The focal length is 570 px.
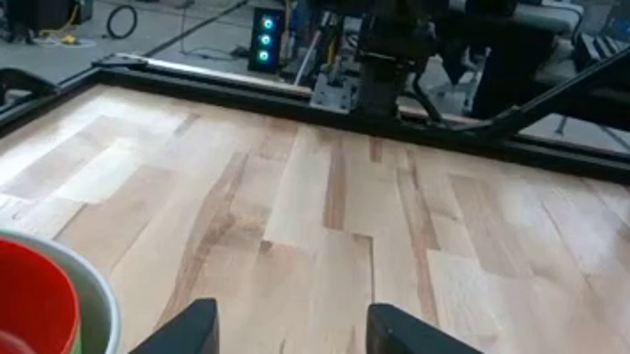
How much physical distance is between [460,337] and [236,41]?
3.97 metres

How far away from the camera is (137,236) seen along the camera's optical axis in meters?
0.42

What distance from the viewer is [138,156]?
55.2cm

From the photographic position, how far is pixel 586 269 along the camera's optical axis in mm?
507

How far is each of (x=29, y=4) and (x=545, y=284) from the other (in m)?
4.00

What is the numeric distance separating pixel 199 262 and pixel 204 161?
187 mm

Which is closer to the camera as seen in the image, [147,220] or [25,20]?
[147,220]

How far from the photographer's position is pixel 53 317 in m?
0.23

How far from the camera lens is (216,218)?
46.3 centimetres

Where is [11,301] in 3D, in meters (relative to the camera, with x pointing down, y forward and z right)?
(0.058, 0.249, -0.142)

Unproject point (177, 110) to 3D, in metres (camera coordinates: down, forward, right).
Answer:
(-0.081, 0.699, -0.170)

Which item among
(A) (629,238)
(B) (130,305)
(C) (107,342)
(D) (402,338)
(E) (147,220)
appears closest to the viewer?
(D) (402,338)

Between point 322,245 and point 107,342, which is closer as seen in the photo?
point 107,342

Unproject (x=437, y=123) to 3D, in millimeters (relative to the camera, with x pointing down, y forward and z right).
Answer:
(-68, 775, 155)

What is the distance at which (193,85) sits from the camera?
2.467ft

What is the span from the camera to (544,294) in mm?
455

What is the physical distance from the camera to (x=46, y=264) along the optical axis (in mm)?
238

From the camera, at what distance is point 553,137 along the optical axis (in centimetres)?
79.8

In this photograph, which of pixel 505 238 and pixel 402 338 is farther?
pixel 505 238

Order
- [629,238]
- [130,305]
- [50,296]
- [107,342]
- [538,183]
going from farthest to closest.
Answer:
[538,183]
[629,238]
[130,305]
[50,296]
[107,342]

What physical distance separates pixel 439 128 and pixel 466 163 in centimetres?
6.0

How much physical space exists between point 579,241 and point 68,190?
1.519 feet

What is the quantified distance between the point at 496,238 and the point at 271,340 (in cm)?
27.4
